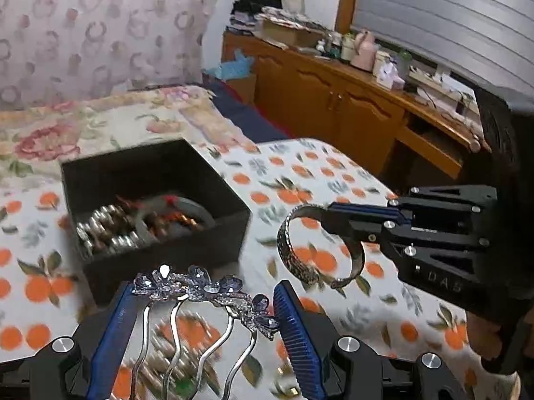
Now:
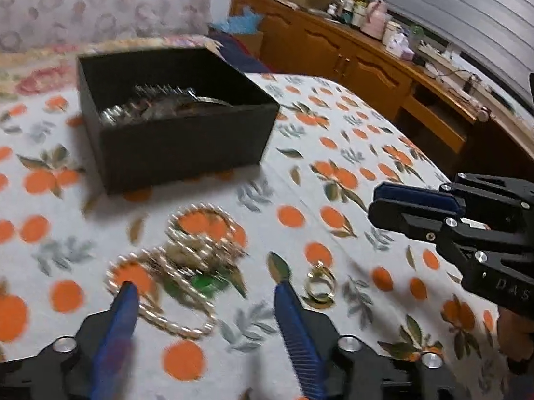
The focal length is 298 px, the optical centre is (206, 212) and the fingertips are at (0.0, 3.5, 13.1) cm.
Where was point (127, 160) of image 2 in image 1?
[110, 278]
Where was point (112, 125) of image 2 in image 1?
[90, 256]
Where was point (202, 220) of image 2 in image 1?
[182, 327]
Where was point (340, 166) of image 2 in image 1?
[320, 248]
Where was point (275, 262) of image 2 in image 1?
[248, 363]
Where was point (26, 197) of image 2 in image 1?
[28, 305]
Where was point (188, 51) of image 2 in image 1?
[167, 146]
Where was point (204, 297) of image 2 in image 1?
[181, 399]
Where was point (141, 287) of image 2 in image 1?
[130, 390]
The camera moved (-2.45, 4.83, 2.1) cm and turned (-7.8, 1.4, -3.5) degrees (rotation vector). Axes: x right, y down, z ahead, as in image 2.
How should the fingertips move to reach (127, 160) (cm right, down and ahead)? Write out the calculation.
Match in image 1: (110, 278)
Lens distortion: too large to triangulate
Depth ~ 17.5 cm
Right of the camera ~ -4.8 cm
Down from the camera ~ -3.2 cm
Offset = (right, down, depth) - fingertips = (-4.8, -3.2, 17.5) - (0.0, 3.5, 13.1) = (-4.8, -6.7, 4.4) cm
If I closed now, would that point be between the fingertips? no
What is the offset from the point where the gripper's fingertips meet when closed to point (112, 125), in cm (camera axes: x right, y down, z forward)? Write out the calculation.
Match in image 1: (90, 256)
Lens distortion: too large to triangulate
Depth ~ 15.2 cm
Right of the camera ~ -5.1 cm
Down from the camera ~ -4.8 cm
Offset = (right, down, depth) - fingertips = (-5.1, -4.8, 15.2) - (0.0, 3.5, 13.1) = (-5.1, -8.3, 2.1) cm
If I closed now, would that point be between the fingertips? no
